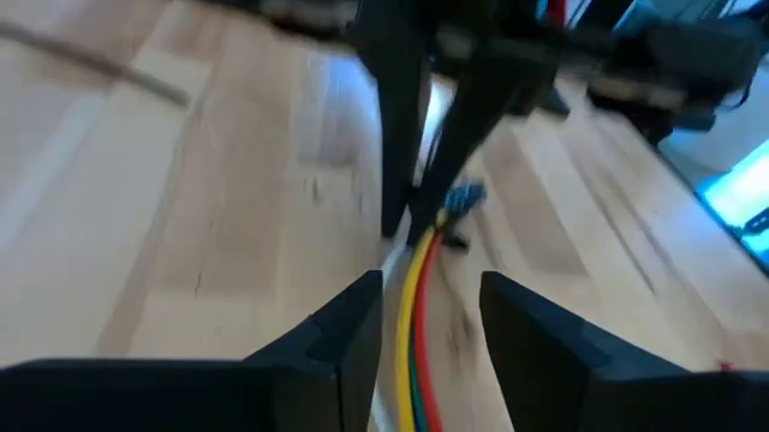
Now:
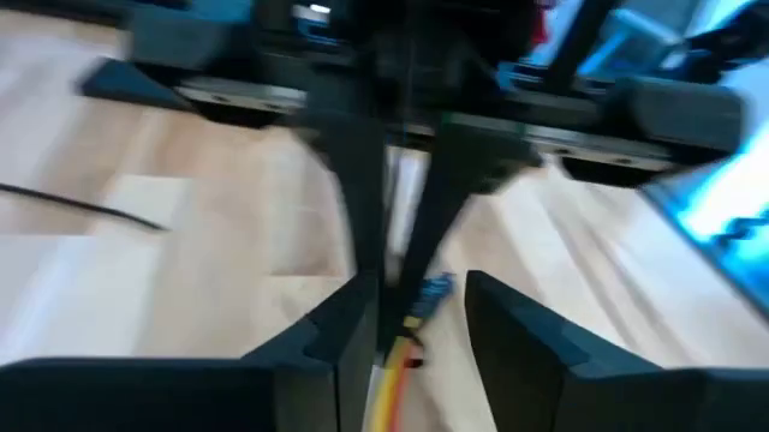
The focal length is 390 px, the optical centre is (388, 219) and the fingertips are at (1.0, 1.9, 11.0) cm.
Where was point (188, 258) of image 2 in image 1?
[215, 137]
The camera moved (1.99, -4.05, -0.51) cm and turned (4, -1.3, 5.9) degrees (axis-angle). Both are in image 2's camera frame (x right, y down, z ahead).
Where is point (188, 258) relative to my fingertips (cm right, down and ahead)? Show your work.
Match in image 1: (215, 137)
Lens distortion: small
Without the rotation = (215, 137) rotated by (-4, 1.3, -5.9) degrees = (221, 183)
Disparity in y = 183 - 258 = -75 px
Pixels from centre = 183 - 219 = -36 px
Depth = (focal length * move down - pixels from centre * move ahead) / disparity = (390 * (-4.05) - (-36) * (-0.51)) / (-75) = (-1579.5 - 18.36) / (-75) = -1597.86 / (-75) = 21.3 cm
Right of the camera = (x - centre x) * depth / focal length = (188 - 388) * 21.3 / 390 = -10.9 cm
Down from the camera = (y - centre y) * depth / focal length = (258 - 219) * 21.3 / 390 = 2.1 cm
Offset = (right, down, depth) - fingertips = (-10.9, 2.1, 21.3) - (1.0, 1.9, 11.0) = (-11.9, 0.2, 10.3) cm
Is that point where the fingertips would close? no
